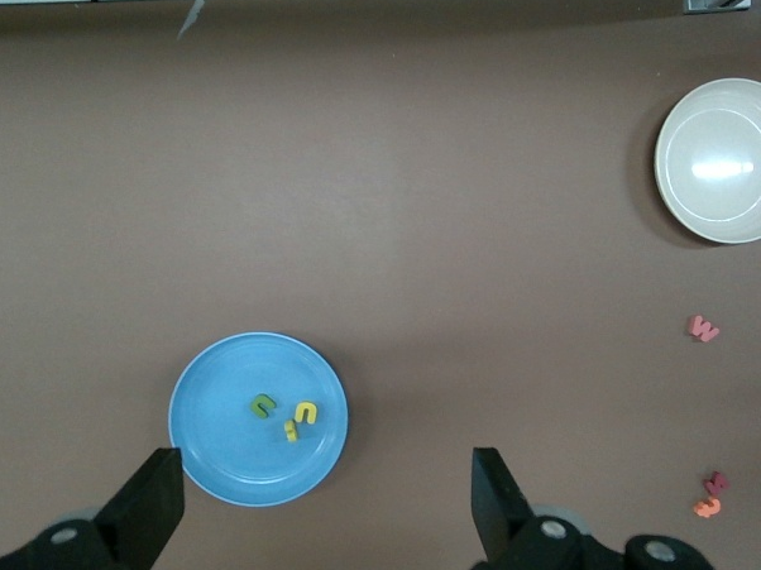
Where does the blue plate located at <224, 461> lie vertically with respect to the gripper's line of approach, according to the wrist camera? Down by 18.9 cm
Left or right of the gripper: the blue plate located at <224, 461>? Left
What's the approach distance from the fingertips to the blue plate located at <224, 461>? 38.0 cm
